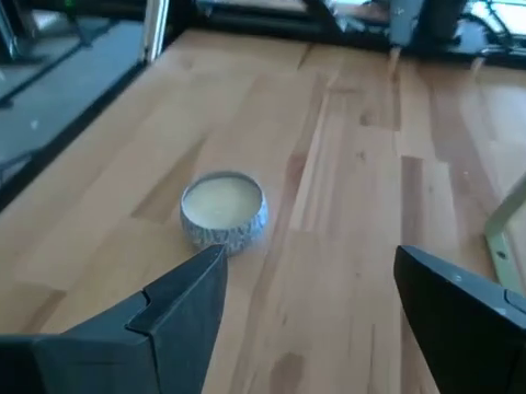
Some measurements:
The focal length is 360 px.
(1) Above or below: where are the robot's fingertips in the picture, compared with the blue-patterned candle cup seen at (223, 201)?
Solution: below
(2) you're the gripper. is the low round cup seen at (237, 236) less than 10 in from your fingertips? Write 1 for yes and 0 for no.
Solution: 1
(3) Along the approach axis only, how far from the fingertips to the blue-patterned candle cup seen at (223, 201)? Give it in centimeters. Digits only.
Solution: 14.4
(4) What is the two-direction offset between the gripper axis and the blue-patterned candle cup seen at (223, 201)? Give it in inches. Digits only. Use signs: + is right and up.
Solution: [-2.2, -1.5]
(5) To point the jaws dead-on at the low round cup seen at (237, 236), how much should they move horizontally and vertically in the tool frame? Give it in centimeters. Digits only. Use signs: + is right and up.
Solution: [-4.3, -5.3]
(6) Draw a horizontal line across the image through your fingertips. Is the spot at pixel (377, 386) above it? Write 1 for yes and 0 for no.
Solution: 0
